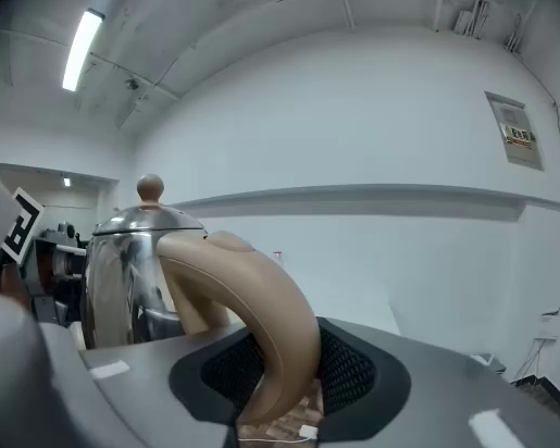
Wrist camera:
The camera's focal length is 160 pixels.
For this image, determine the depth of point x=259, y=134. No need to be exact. 118 cm
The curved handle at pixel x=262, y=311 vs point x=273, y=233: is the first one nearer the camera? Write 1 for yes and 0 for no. 1
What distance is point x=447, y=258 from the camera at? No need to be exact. 69 cm
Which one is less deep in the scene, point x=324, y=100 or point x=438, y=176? point x=438, y=176
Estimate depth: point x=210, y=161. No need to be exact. 141 cm
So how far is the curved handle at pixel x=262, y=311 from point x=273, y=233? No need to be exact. 116 cm
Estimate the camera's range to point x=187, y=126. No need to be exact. 168 cm
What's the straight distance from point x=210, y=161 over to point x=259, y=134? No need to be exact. 53 cm
